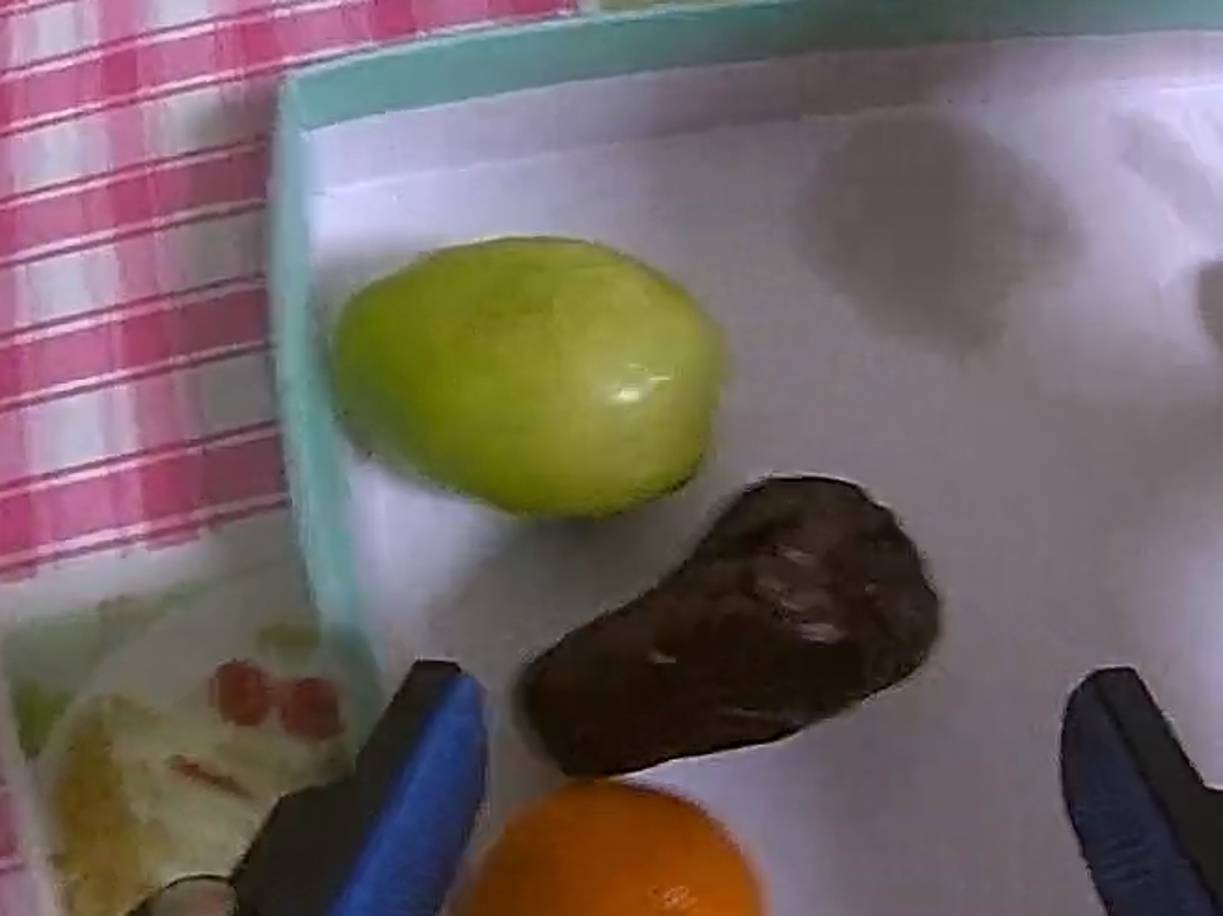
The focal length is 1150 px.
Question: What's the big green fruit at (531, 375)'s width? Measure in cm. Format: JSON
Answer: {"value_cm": 3.8}

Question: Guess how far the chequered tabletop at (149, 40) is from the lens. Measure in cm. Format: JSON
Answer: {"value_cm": 18.4}

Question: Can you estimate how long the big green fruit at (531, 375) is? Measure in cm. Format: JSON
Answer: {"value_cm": 5.5}

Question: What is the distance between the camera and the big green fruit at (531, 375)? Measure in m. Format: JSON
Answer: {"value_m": 0.143}

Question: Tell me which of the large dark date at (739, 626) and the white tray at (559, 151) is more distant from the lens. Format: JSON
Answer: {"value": "white tray"}

